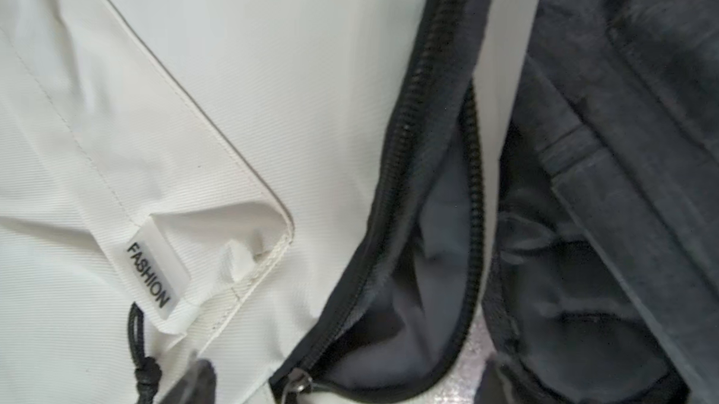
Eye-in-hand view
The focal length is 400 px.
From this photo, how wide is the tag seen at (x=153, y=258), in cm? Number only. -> 1.9
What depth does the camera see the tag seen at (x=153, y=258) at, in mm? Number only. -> 161
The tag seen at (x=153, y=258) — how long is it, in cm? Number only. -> 3.1
